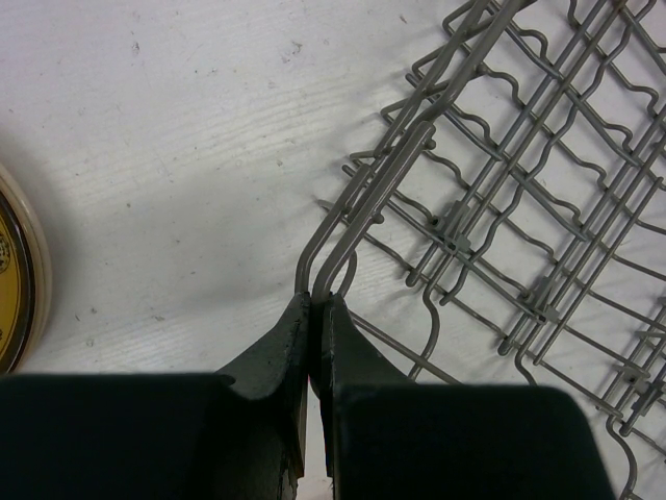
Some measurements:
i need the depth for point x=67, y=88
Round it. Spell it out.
eighteen centimetres

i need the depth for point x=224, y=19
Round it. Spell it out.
nineteen centimetres

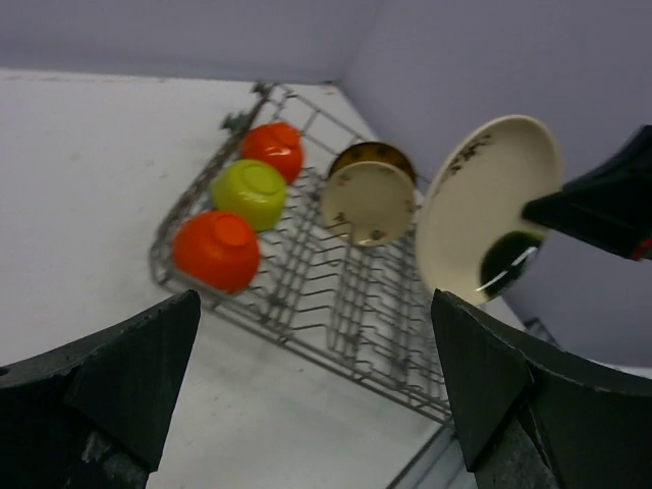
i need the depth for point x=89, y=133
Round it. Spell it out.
fifty-three centimetres

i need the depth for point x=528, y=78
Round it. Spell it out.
seventy-four centimetres

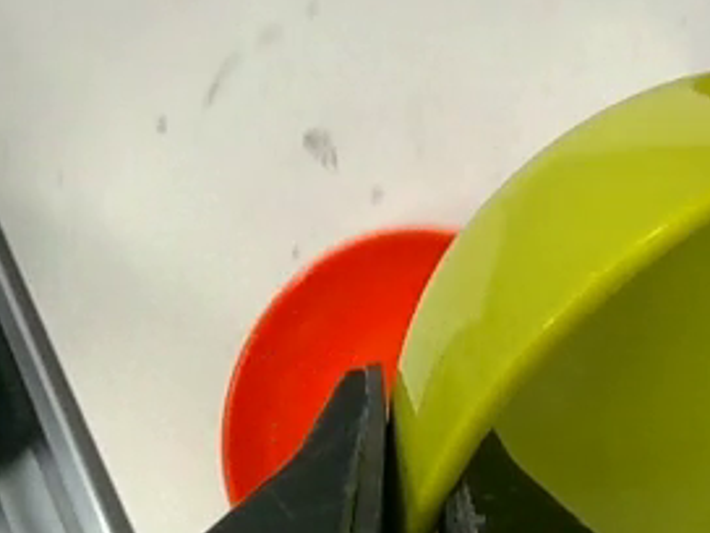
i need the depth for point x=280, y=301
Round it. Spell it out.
thirty-one centimetres

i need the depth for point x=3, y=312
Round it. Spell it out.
forty-four centimetres

